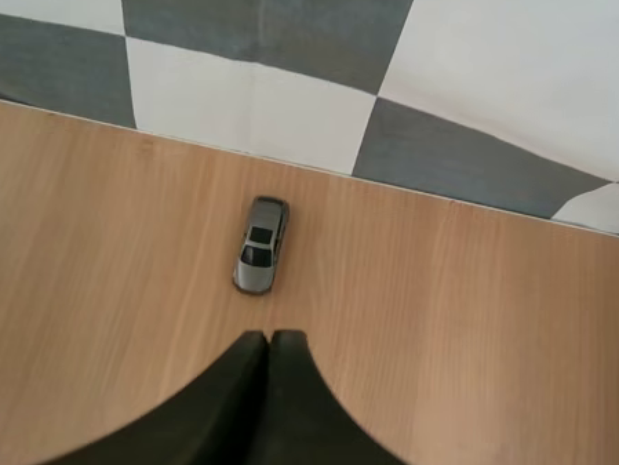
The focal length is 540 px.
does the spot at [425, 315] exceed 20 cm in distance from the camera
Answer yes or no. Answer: yes
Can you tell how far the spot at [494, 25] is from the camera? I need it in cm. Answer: It's 24.4 cm away.
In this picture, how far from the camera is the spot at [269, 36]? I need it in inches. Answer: The spot at [269, 36] sits about 11.6 in away.
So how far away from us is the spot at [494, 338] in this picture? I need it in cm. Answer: Approximately 37.0 cm.
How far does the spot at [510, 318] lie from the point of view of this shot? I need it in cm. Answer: The spot at [510, 318] sits about 37.5 cm away.
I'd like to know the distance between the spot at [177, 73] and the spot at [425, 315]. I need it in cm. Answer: I get 22.9 cm.
